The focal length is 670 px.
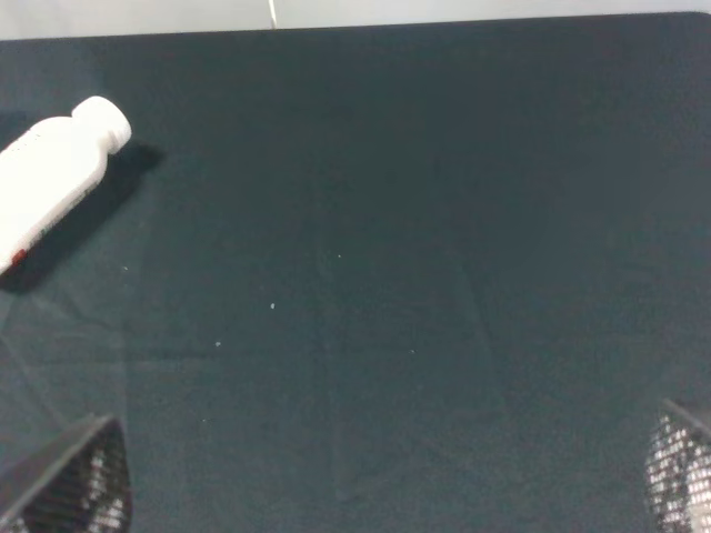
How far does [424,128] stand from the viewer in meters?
0.553

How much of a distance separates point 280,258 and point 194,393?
113 millimetres

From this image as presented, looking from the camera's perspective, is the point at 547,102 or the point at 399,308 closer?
the point at 399,308

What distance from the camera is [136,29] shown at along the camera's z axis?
656mm

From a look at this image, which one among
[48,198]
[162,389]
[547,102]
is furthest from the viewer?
[547,102]

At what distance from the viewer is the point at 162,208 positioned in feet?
1.660

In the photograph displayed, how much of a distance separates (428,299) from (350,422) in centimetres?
10.0

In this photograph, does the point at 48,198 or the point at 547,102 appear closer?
the point at 48,198

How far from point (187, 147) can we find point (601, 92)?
346 mm

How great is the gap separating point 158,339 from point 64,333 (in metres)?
0.061

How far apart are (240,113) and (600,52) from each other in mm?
322

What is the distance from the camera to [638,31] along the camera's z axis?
62.6 cm

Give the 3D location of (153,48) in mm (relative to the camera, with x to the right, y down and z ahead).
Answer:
(-191, -205, 639)

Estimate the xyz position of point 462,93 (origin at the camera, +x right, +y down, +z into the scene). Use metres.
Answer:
(0.089, -0.148, 0.579)

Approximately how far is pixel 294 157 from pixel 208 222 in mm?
91

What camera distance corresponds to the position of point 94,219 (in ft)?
1.643

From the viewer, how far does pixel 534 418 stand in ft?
1.286

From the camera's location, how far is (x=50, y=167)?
1.554 feet

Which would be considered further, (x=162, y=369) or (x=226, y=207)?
(x=226, y=207)

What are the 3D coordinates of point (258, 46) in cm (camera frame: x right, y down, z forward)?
(-9.3, -20.7, 63.5)

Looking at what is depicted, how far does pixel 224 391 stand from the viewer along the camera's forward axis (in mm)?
409

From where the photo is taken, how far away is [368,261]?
467 millimetres

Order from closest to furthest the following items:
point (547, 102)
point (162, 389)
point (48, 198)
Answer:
point (162, 389), point (48, 198), point (547, 102)
